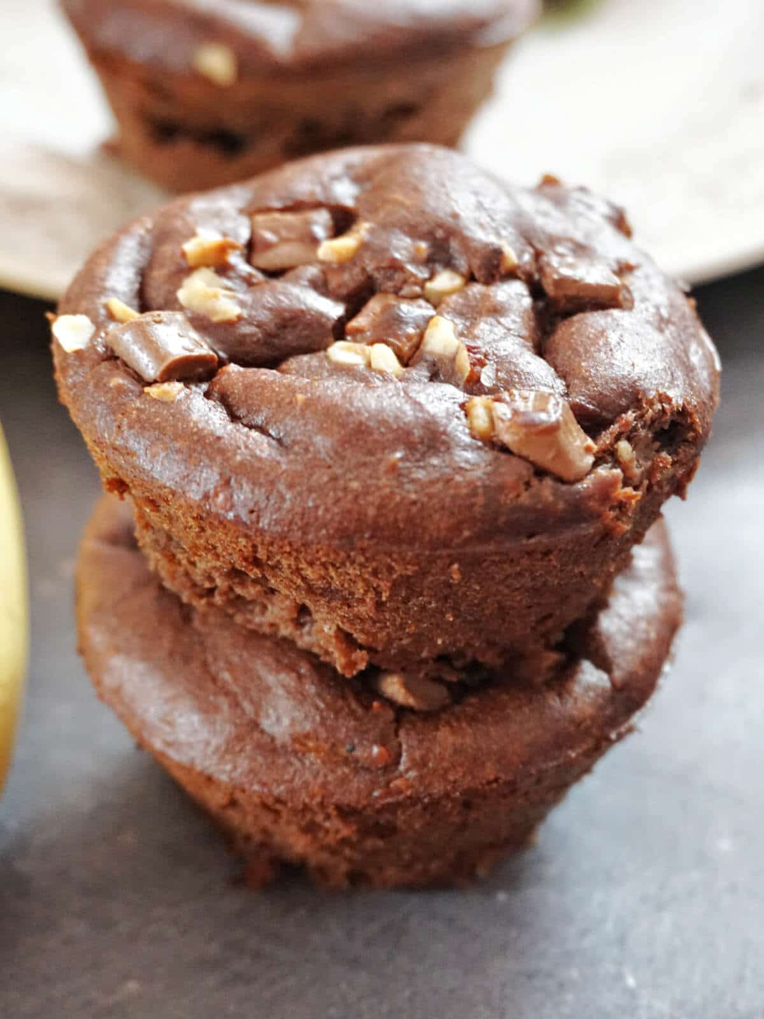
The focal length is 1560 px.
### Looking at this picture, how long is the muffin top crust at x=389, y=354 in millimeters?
69

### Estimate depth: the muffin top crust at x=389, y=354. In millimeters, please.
162

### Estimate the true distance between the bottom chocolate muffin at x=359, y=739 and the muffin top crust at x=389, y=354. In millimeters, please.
43

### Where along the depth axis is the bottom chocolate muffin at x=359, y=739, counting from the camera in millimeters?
173

